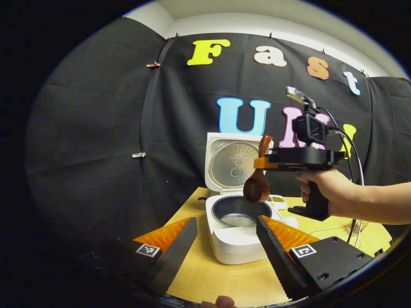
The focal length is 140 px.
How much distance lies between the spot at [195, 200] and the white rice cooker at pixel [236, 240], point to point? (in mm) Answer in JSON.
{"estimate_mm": 484}
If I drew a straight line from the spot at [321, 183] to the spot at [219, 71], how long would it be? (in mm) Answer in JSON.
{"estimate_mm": 882}
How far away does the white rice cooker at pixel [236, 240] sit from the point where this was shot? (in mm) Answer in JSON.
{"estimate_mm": 251}
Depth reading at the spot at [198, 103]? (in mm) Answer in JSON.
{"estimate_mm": 808}
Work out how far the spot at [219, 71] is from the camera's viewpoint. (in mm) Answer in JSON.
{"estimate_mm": 732}
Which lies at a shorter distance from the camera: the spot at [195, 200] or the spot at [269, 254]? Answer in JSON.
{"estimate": "spot at [269, 254]"}
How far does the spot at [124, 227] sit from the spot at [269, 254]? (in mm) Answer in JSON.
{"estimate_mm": 1004}
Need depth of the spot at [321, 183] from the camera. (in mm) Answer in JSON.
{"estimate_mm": 160}
